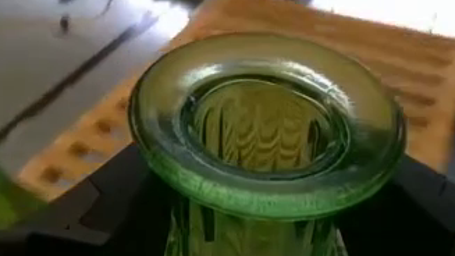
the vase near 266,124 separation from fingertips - 16 millimeters
